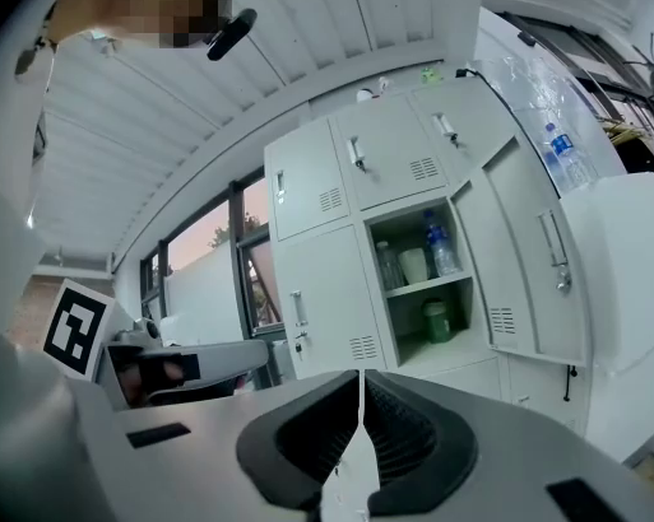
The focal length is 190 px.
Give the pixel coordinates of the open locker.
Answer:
[431, 287]

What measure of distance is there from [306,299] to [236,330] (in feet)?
4.687

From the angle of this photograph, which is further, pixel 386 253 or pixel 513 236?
pixel 386 253

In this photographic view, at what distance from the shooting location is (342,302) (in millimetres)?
524

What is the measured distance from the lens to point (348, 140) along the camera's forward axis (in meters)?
0.598

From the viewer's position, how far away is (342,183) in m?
0.582

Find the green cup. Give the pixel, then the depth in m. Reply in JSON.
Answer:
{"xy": [436, 322], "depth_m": 0.533}

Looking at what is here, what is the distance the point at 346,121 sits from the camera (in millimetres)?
617

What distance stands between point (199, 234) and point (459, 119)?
8.476 ft

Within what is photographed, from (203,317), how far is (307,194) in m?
1.971

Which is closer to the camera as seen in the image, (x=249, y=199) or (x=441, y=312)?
(x=441, y=312)

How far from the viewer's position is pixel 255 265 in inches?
67.44

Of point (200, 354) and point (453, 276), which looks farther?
point (453, 276)

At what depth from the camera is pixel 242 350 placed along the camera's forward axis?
0.145 m

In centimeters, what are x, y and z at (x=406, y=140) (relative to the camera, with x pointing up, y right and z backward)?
(37.8, 22.9, -51.6)

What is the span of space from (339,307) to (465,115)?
732 millimetres

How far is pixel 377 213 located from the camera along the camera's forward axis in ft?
1.712

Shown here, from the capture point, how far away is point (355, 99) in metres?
1.175

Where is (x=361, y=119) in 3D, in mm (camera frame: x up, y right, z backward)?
(500, 102, -593)
